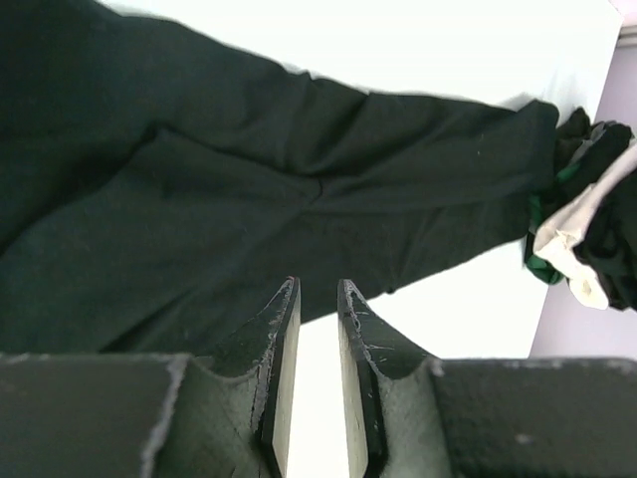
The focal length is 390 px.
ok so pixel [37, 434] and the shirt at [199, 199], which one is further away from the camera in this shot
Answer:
the shirt at [199, 199]
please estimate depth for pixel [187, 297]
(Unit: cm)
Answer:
27.1 cm
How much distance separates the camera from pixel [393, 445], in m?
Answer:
0.064 m
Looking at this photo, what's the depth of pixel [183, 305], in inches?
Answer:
10.8 in
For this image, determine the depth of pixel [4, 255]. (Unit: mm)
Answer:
197 mm
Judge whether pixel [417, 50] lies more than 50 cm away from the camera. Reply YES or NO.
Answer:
NO
